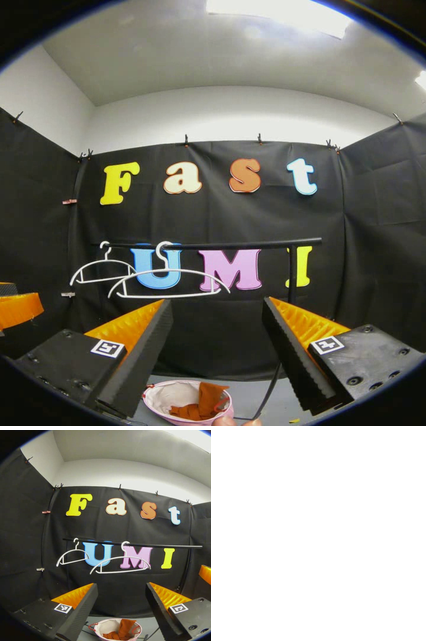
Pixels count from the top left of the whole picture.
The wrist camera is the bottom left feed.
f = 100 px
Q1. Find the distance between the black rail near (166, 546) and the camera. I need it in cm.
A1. It's 43.0 centimeters away.

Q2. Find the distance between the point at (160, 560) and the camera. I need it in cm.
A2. It's 100.3 centimeters away.

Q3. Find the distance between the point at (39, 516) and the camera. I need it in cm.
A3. It's 94.3 centimeters away.

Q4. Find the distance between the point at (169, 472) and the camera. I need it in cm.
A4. It's 139.4 centimeters away.

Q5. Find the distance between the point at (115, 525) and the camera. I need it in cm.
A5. It's 106.8 centimeters away.

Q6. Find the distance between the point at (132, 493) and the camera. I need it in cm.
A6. It's 108.8 centimeters away.

